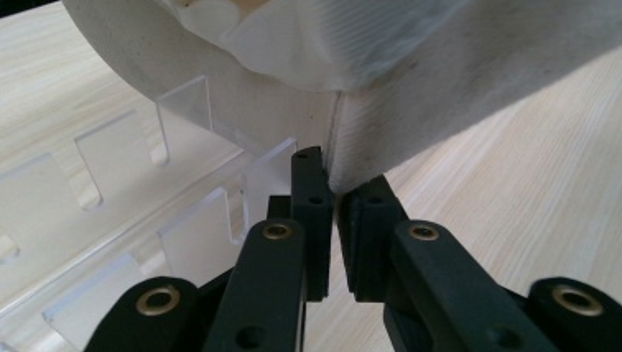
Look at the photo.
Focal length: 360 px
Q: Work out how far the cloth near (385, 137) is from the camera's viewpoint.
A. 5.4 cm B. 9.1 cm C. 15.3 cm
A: B.
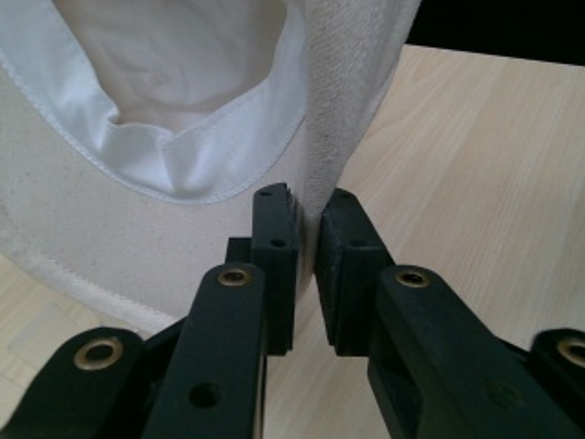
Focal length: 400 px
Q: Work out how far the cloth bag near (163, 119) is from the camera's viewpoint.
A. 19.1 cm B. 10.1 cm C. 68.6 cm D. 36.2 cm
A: A.
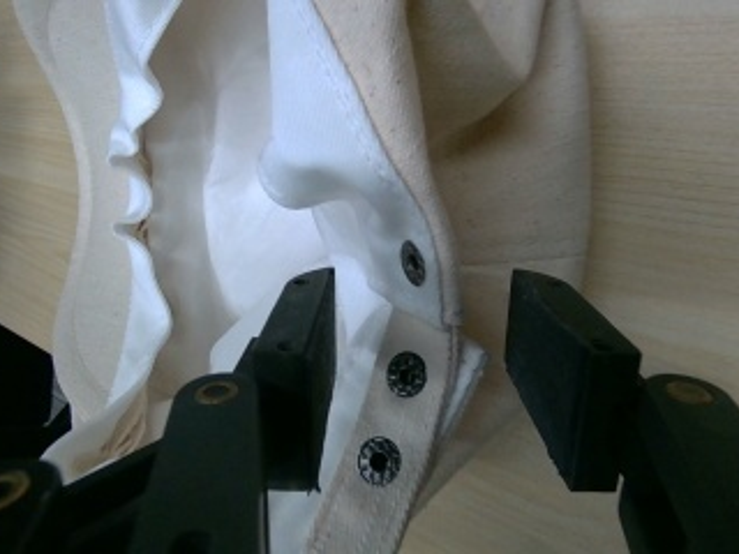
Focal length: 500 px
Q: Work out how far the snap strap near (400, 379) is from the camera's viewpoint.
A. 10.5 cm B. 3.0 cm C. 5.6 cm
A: A.
